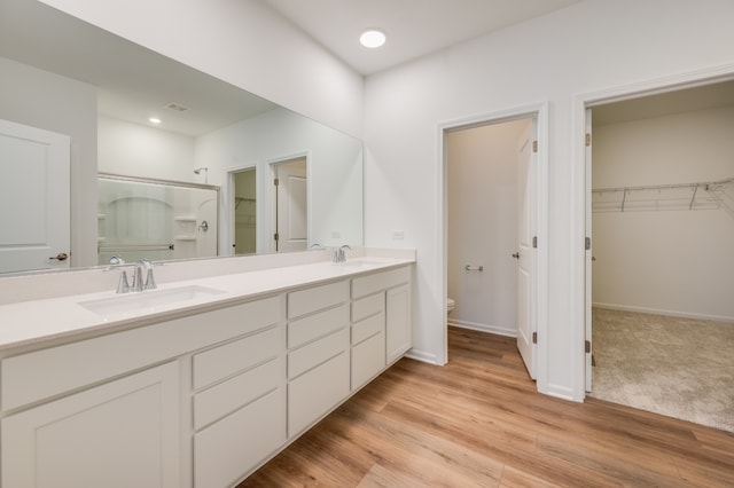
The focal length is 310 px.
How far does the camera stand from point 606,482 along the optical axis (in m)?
1.40

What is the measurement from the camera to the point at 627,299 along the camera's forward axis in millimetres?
4234

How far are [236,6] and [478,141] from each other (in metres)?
2.58

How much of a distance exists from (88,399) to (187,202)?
1.12 metres

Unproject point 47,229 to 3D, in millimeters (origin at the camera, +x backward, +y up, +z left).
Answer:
(-1264, 58, 1289)

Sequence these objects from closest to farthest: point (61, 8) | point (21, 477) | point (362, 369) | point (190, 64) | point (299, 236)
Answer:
point (21, 477) → point (61, 8) → point (190, 64) → point (362, 369) → point (299, 236)

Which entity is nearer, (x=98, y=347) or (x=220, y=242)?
(x=98, y=347)

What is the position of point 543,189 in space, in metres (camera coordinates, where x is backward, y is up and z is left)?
(-2.15, 0.37, -1.21)

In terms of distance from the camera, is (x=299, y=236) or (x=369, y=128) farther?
(x=369, y=128)

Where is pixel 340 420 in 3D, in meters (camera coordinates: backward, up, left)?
(-1.86, -1.05, 0.16)

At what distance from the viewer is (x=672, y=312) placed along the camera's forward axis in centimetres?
396

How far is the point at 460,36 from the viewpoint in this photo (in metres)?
2.42

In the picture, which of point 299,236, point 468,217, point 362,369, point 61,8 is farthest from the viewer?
point 468,217

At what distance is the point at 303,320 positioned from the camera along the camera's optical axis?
159 centimetres

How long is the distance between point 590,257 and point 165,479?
2.48 m

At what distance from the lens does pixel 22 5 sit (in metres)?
1.18

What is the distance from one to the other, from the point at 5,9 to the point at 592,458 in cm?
312

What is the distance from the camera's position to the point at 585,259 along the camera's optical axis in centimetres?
205

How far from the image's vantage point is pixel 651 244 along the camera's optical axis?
13.3 ft

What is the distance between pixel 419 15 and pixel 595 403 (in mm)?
2855

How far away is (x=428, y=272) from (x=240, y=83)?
6.36ft

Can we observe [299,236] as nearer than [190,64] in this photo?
No

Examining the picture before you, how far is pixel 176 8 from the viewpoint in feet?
5.21
